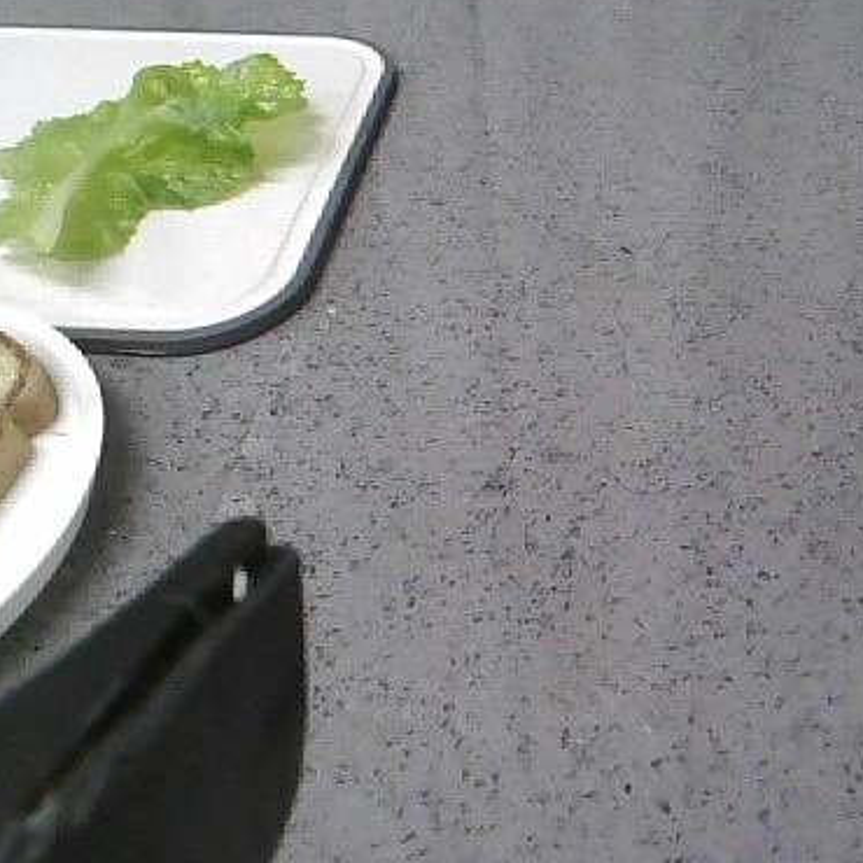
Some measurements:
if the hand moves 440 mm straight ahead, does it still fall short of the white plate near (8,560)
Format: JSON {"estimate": false}
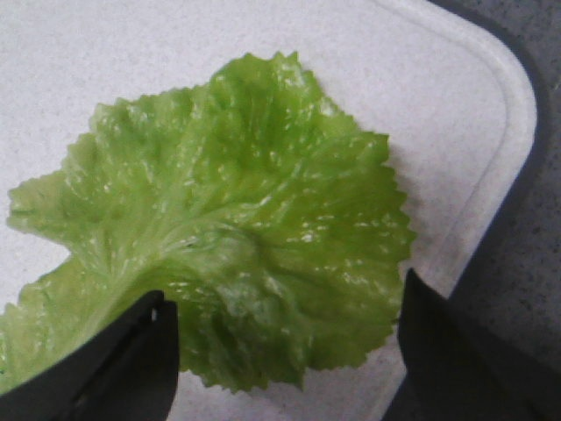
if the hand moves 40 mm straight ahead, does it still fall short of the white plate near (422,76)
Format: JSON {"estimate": true}
